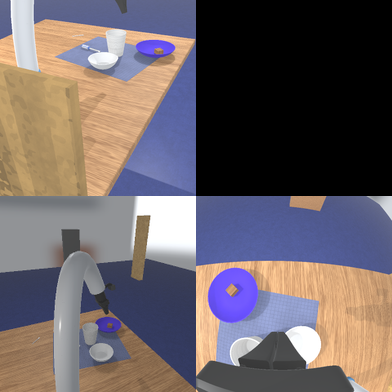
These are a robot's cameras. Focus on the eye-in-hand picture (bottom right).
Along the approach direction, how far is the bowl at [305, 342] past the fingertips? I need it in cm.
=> The bowl at [305, 342] is 18 centimetres ahead.
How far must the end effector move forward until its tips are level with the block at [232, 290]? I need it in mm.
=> That'd be 196 millimetres.
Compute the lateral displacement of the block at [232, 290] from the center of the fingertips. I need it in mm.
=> Something like 159 millimetres left.
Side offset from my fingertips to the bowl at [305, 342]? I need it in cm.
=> 7 centimetres right.
